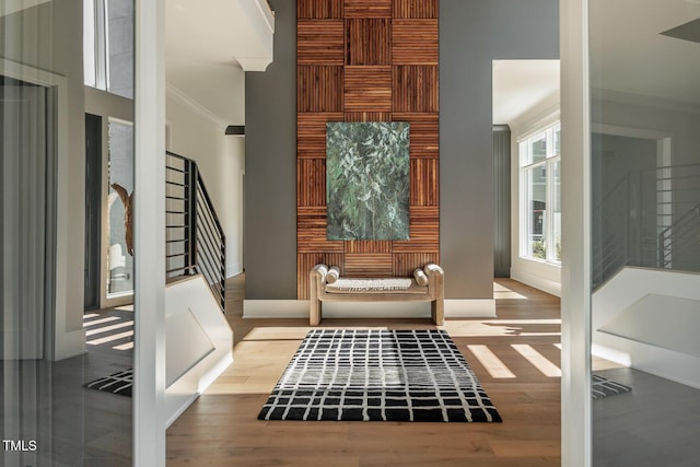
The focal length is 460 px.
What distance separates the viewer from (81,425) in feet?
4.04

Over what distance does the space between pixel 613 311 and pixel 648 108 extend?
1.88ft

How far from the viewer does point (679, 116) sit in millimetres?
1145

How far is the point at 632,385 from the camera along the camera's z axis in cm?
128

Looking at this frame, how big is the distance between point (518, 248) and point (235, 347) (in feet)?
19.4

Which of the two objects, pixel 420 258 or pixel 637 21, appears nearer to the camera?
pixel 637 21

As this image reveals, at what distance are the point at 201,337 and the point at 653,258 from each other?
248cm

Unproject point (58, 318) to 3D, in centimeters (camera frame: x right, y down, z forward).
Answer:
(-74, 22, 117)

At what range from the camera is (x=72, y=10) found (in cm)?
122

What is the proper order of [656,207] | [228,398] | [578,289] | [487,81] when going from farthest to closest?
1. [487,81]
2. [228,398]
3. [578,289]
4. [656,207]

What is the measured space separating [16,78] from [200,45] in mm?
4090

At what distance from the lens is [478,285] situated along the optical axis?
521 centimetres

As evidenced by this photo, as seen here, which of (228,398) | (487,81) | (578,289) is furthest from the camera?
(487,81)

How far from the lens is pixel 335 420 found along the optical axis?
7.90ft

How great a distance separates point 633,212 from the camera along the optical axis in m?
1.28

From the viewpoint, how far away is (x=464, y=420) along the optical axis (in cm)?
239

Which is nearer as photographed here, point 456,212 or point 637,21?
point 637,21

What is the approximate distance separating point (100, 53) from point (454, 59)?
452 centimetres

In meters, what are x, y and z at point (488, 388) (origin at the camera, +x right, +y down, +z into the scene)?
(0.86, 0.96, 2.87)

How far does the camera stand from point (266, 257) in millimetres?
5227

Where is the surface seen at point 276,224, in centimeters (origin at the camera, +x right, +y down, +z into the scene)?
(-84, -10, 522)

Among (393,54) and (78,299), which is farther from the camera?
(393,54)

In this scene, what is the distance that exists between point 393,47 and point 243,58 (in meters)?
1.67
